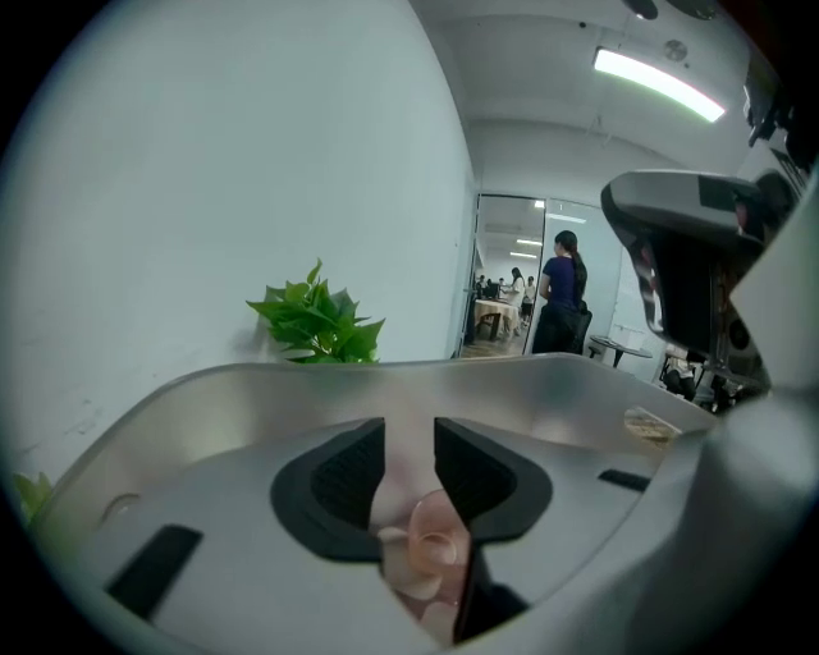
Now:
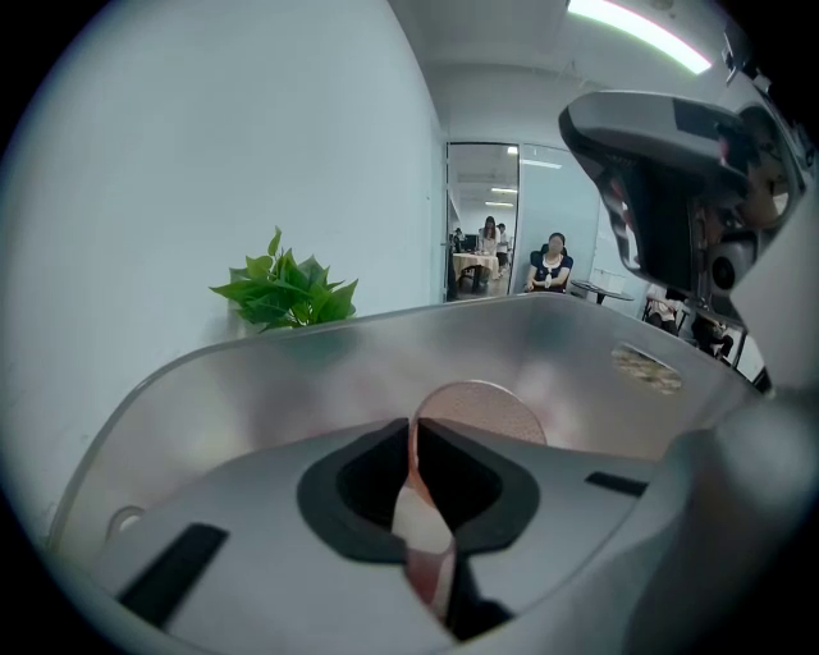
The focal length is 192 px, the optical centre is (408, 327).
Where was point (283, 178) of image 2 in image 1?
[328, 212]
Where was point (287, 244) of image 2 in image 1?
[323, 275]
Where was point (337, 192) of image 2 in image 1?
[374, 232]
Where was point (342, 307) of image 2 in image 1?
[366, 343]
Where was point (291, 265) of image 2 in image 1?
[324, 294]
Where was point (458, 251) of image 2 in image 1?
[480, 298]
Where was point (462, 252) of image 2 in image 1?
[483, 299]
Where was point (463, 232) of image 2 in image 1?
[486, 279]
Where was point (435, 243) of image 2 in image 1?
[458, 289]
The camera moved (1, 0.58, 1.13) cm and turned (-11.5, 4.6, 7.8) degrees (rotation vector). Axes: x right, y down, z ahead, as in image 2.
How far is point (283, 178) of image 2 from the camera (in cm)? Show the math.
Match in image 1: (328, 212)
Lens distortion: too large to triangulate
Estimated depth ≈ 28.5 cm
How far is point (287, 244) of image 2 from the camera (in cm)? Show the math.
Match in image 1: (323, 275)
Lens distortion: too large to triangulate
Estimated depth ≈ 33.8 cm
